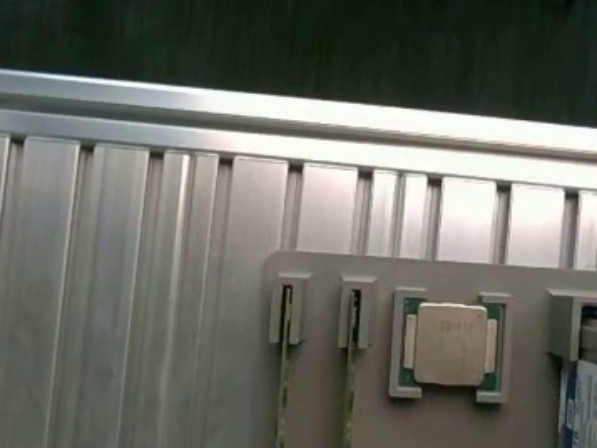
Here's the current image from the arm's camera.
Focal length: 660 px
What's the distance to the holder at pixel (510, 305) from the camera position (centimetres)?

It's roughly 34.3 cm from the lens.

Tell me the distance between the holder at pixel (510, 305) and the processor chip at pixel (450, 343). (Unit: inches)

roughly 1.5 in

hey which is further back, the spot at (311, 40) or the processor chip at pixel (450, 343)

I think the spot at (311, 40).

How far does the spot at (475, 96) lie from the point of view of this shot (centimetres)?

That's 120.0 cm.

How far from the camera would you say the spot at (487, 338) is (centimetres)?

Looks like 34.1 cm.

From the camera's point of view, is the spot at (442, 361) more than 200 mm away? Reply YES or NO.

YES.

